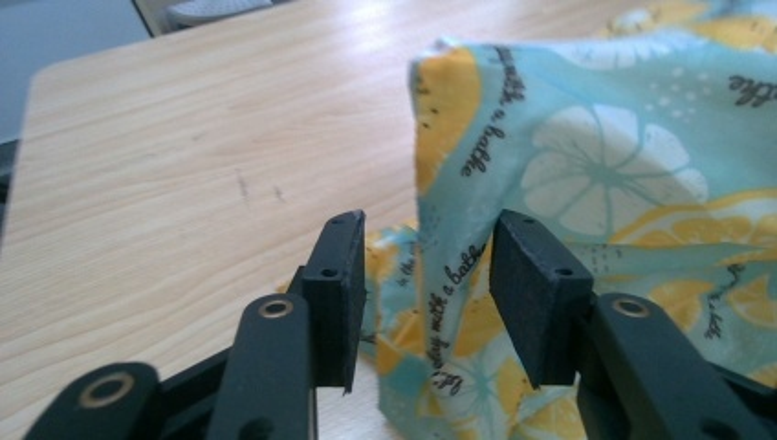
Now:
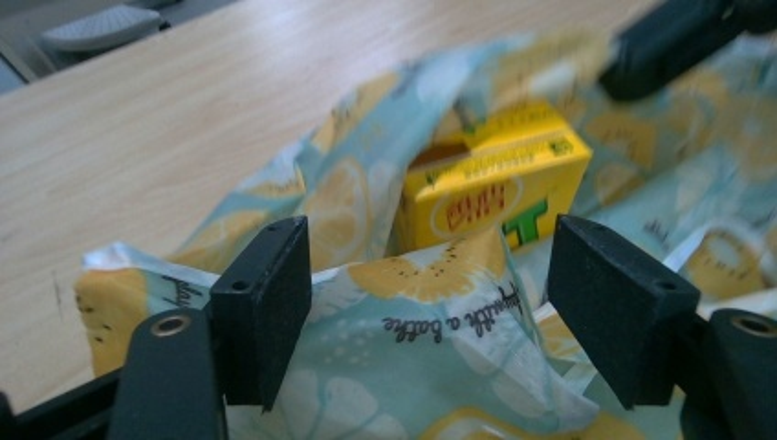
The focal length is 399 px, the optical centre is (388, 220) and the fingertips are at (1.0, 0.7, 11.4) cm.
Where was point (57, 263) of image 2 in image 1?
[240, 163]
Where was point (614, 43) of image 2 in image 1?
out of view
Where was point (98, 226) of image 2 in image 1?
[274, 139]
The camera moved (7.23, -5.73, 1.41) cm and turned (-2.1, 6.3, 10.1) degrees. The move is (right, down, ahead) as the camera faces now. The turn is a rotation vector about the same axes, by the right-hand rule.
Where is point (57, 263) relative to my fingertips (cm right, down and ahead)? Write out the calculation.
In image 1: (240, 163)
Lens distortion: small
Corrected for the turn = (240, 163) rotated by (2.1, -6.3, -10.1) degrees = (177, 177)
Parallax in x = 177 - 57 = 120 px
Pixels from centre = 177 - 388 = -211 px
Depth = (focal length * move right - pixels from centre * move ahead) / parallax = (399 * 7.23 - (-211) * 1.41) / 120 = (2884.77 - (-297.51)) / 120 = 3182.28 / 120 = 26.5 cm
Right of the camera ≈ -22.3 cm
Down from the camera ≈ 2.9 cm
Offset = (right, down, depth) - fingertips = (-22.3, 2.9, 26.5) - (1.0, 0.7, 11.4) = (-23.3, 2.2, 15.1) cm
Between the fingers? no
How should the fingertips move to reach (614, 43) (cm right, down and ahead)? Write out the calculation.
In image 1: out of view, so can't triangulate
Estimated depth ≈ 13.7 cm
Right of the camera = (x - centre x) * depth / focal length = (614 - 388) * 13.7 / 399 = 7.8 cm
Down from the camera = (y - centre y) * depth / focal length = (43 - 220) * 13.7 / 399 = -6.1 cm
Offset = (right, down, depth) - fingertips = (7.8, -6.1, 13.7) - (1.0, 0.7, 11.4) = (6.8, -6.8, 2.3) cm
Between the fingers? no
